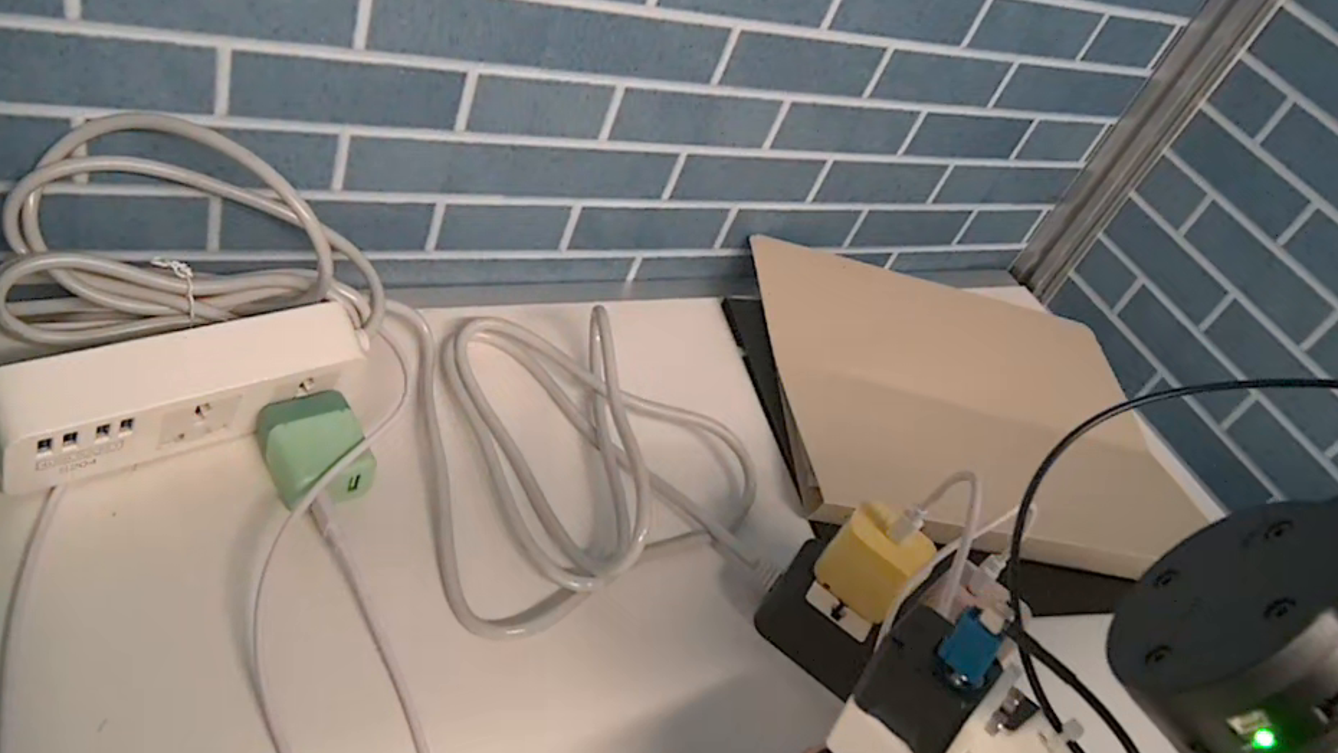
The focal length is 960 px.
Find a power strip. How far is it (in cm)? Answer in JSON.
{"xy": [107, 406], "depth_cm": 40.0}
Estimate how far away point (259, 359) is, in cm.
43.8
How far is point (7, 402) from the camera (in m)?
0.382
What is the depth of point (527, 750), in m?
0.410
